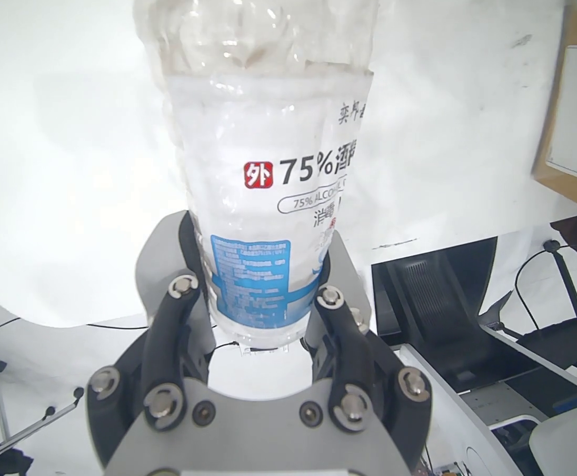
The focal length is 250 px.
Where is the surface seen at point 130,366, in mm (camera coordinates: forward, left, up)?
(69, 47, -39)

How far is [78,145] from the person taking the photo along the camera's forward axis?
132 millimetres

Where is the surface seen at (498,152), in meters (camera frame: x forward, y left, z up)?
(0.182, -0.147, 0.059)

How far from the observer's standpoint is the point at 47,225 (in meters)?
0.16

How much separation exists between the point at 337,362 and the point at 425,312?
2.406 feet

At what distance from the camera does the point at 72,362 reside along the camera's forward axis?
1.19 metres

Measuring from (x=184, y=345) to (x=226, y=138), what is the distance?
0.06m

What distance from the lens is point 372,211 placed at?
19.6 centimetres

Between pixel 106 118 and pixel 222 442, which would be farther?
pixel 106 118

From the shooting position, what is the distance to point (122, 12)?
10.3 centimetres

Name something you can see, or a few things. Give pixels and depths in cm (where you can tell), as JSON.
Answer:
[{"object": "white table", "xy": [38, 113], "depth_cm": 11.8}, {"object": "clear plastic bottle", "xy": [264, 140]}]

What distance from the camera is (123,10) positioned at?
0.10 metres

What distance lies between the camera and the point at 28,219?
0.496 ft

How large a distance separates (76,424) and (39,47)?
8.484 ft

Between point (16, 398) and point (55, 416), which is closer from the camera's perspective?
point (55, 416)

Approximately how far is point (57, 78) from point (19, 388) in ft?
7.25

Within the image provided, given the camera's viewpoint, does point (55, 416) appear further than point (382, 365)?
Yes

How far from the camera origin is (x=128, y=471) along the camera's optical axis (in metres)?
0.05
